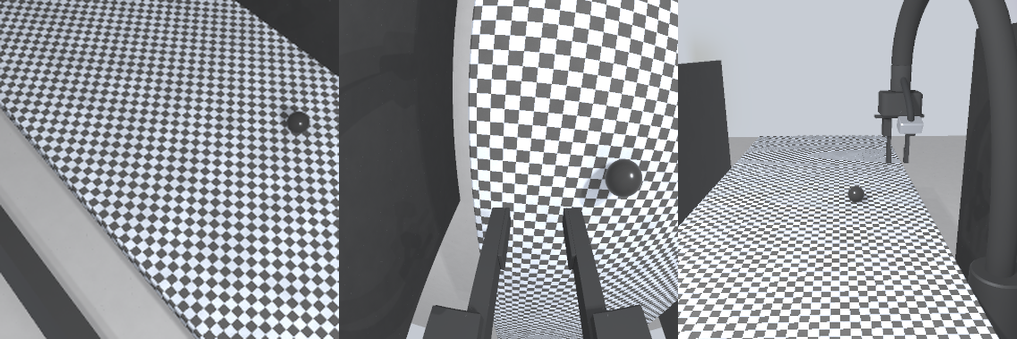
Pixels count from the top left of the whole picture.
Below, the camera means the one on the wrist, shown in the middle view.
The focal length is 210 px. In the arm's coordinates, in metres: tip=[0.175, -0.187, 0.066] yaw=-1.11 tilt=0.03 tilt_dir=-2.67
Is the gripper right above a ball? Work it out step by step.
Ball: at (623, 178)
Going straight down, the gripper lands at: (536, 144)
Offset right in the image: about 0.082 m
Offset up in the image: about -0.019 m
Image right, in the arm's axes = (cos(yaw), sin(yaw)) = (cos(-1.11), sin(-1.11)) = (0.445, -0.896)
Image up, in the arm's axes = (-sin(yaw), cos(yaw)) = (0.896, 0.445)
Move = offset right * image right + offset up * image up = 0.082 * (0.445, -0.896) + (-0.019) * (0.896, 0.445) = (0.019, -0.082) m
New position = tip + move = (0.175, -0.187) + (0.019, -0.082) = (0.194, -0.269) m
Distance to move = sqrt(0.019^2 + (-0.082)^2) = 0.084 m
Lined up (within 0.02 m)? 0.084 >= 0.02, so no
